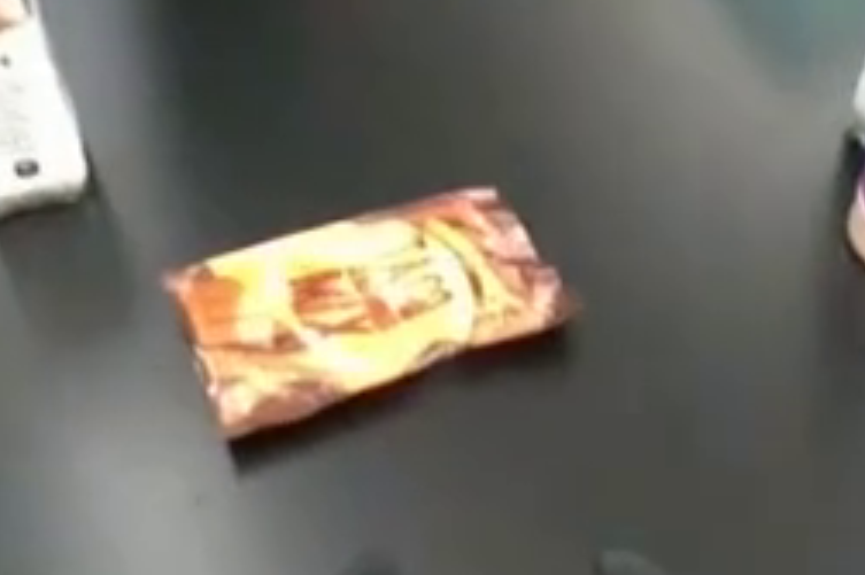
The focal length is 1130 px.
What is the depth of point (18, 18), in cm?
36.1
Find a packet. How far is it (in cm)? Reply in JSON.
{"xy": [329, 308], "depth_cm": 36.4}
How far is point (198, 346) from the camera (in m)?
0.352
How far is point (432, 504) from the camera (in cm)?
33.5
